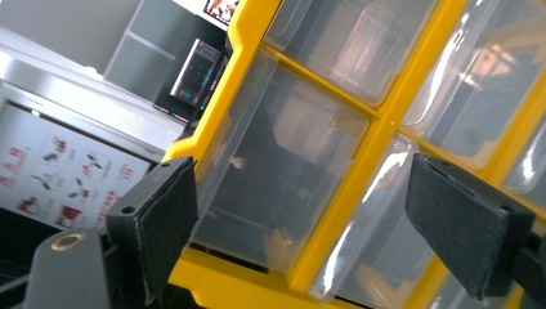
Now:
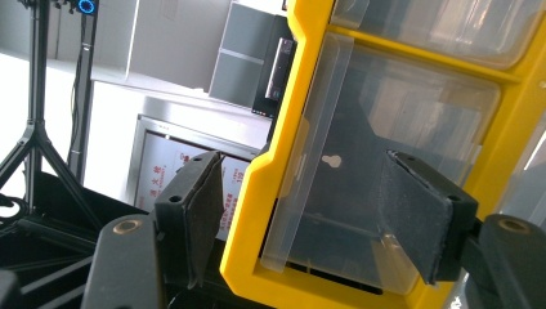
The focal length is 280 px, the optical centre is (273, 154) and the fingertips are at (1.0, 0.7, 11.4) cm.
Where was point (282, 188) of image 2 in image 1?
[199, 171]
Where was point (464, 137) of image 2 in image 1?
[341, 155]
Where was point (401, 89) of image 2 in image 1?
[303, 108]
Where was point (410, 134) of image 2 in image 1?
[305, 148]
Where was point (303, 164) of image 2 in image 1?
[221, 153]
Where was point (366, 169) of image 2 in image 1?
[267, 171]
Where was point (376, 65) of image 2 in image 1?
[287, 83]
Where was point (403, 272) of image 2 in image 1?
[286, 257]
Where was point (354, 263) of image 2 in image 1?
[247, 248]
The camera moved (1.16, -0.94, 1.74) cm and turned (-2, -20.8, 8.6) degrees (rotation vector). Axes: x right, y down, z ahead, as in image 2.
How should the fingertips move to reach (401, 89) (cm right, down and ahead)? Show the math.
Same point in image 1: (303, 108)
Lens distortion: small
With the camera's turn undone = (303, 108) rotated by (2, 20.8, -8.6) degrees = (406, 79)
Disparity in y = 79 - 89 = -10 px
Pixels from centre = 79 - 154 = -75 px
Depth = (focal length * move down - pixels from centre * move ahead) / disparity = (280 * (-0.94) - (-75) * 1.74) / (-10) = (-263.2 - (-130.5)) / (-10) = -132.7 / (-10) = 13.3 cm
Right of the camera = (x - centre x) * depth / focal length = (401 - 273) * 13.3 / 280 = 6.1 cm
Down from the camera = (y - centre y) * depth / focal length = (89 - 154) * 13.3 / 280 = -3.1 cm
From the fingertips = (right, down, depth) - fingertips = (6.1, -3.1, 13.3) - (1.0, 0.7, 11.4) = (5.1, -3.8, 1.9) cm
Would the fingertips close on that exact spot? no
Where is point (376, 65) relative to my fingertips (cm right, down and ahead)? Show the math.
Same point in image 1: (287, 83)
Lens distortion: small, but the shift is too small to rely on once the turn is undone
Depth by eye ~ 12.2 cm
Right of the camera = (x - centre x) * depth / focal length = (376 - 273) * 12.2 / 280 = 4.5 cm
Down from the camera = (y - centre y) * depth / focal length = (65 - 154) * 12.2 / 280 = -3.9 cm
From the fingertips = (right, down, depth) - fingertips = (4.5, -3.9, 12.2) - (1.0, 0.7, 11.4) = (3.5, -4.6, 0.8) cm
Would the fingertips close on that exact spot? no
